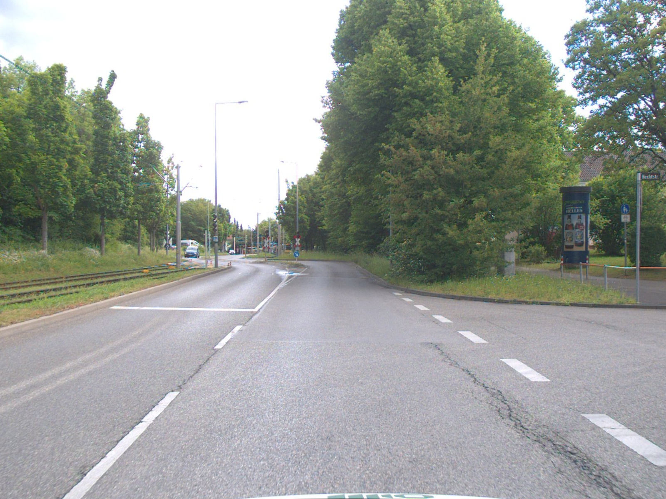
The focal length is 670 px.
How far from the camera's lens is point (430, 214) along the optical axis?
26.9 metres

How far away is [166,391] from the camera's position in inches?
284

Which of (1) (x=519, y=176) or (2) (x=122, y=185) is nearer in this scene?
(1) (x=519, y=176)

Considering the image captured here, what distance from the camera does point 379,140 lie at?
30.7 metres

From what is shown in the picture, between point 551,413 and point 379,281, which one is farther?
point 379,281

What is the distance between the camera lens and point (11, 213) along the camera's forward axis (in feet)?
149

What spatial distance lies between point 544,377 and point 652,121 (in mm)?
20498

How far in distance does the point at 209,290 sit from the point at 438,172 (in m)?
9.86

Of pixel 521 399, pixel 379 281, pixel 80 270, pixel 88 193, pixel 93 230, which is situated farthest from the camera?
pixel 93 230

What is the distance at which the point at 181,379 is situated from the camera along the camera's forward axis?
7.96m

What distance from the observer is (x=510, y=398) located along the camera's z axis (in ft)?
22.5

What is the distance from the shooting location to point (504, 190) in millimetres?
24286

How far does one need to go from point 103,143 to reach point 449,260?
31581 millimetres

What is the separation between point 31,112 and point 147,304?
25356mm

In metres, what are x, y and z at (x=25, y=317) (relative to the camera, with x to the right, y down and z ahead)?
(-5.74, 1.21, 12.66)

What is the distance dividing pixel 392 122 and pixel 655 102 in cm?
1128

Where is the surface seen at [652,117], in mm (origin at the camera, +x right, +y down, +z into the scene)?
(13799, -5414, 28728)

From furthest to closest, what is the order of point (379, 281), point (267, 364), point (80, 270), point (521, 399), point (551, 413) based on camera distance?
point (80, 270)
point (379, 281)
point (267, 364)
point (521, 399)
point (551, 413)

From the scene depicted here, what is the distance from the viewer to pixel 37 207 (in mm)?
47112

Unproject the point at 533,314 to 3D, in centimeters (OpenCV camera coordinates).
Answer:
(469, 146, 1566)

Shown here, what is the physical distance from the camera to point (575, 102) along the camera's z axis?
28.0m

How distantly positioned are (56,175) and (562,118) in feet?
117

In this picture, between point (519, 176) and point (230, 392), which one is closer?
point (230, 392)
